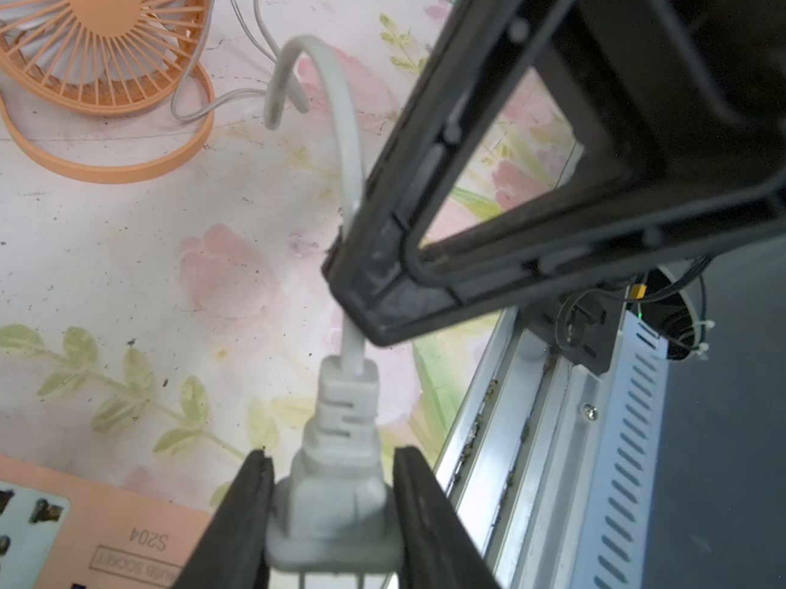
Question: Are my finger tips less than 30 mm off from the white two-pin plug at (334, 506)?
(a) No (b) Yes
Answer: (b) Yes

